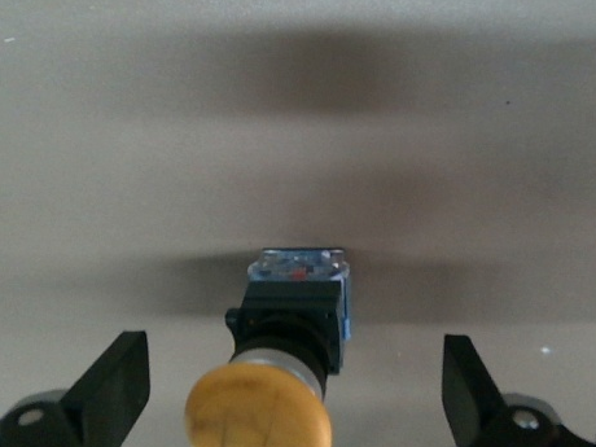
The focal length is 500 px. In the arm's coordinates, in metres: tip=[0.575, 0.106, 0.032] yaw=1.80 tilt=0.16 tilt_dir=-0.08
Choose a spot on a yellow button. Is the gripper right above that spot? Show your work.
Yellow button: pixel (258, 416)
Where the gripper would land: (300, 347)
Error right in the picture ≈ -0.006 m
Error up in the picture ≈ 0.011 m (as if seen from straight overhead; perspective puts the point's pixel below the landing spot)
Picture right, in the arm's axes = (cos(yaw), sin(yaw)) = (cos(1.80), sin(1.80)) = (-0.227, 0.974)
Picture up, in the arm's axes = (-sin(yaw), cos(yaw)) = (-0.974, -0.227)
Move = error right × picture right + error up × picture up = -0.006 × (-0.227, 0.974) + 0.011 × (-0.974, -0.227) = (-0.009, -0.008) m
Target = tip + move = (0.575, 0.106) + (-0.009, -0.008) = (0.566, 0.098) m
Length of the move = √((-0.009)² + (-0.008)²) = 0.012 m
Lined up (within 0.02 m)? 0.012 < 0.02, so yes
